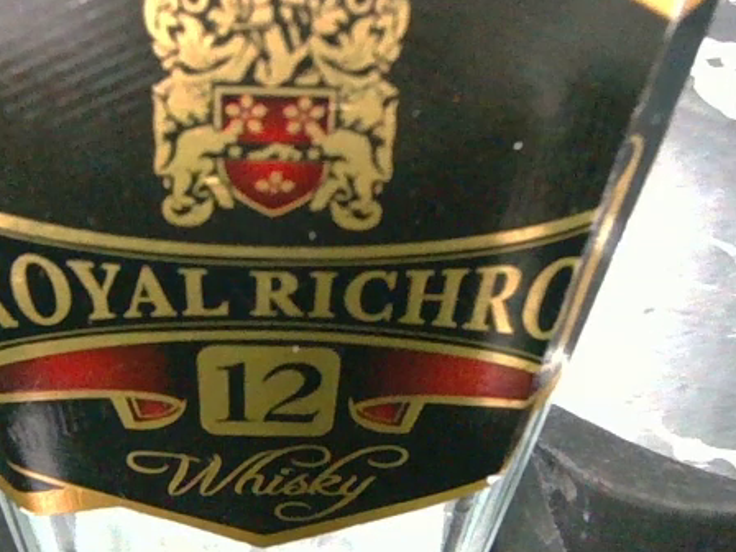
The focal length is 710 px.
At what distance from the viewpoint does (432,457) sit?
0.069m

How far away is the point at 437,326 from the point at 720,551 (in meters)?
0.030

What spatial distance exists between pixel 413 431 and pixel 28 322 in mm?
35

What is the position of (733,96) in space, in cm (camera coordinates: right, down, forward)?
(11.9, -5.9, 24.9)

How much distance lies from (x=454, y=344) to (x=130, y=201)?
0.029 m

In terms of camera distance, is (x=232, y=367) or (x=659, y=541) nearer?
(x=659, y=541)

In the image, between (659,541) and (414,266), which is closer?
(659,541)

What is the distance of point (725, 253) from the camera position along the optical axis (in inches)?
9.56

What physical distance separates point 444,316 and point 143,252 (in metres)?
0.025

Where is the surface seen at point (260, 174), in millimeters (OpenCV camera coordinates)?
(-8, -7, 52)

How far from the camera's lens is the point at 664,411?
0.236 m

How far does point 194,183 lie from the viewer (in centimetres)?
5.2

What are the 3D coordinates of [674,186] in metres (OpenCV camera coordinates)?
(0.098, -0.029, 0.245)

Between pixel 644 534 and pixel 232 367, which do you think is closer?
pixel 644 534

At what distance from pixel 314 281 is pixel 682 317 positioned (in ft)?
0.689

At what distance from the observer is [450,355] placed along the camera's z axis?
0.063 m

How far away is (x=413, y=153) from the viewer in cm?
5.3

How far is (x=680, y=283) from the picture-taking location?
9.49 inches

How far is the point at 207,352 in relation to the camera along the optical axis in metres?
0.059

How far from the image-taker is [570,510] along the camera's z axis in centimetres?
3.5

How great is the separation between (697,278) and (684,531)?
0.225 meters
